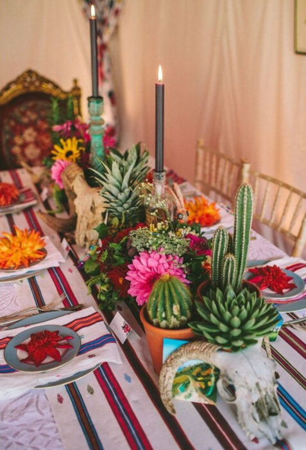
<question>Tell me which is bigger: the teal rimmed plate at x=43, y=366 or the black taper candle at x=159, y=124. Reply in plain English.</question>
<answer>The black taper candle is the larger one.</answer>
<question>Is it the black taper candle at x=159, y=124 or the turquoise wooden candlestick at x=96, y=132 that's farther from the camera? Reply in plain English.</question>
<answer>The turquoise wooden candlestick, I'd say.</answer>
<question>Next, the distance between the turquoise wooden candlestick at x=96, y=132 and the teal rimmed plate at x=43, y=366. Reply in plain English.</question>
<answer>Roughly 0.89 m.</answer>
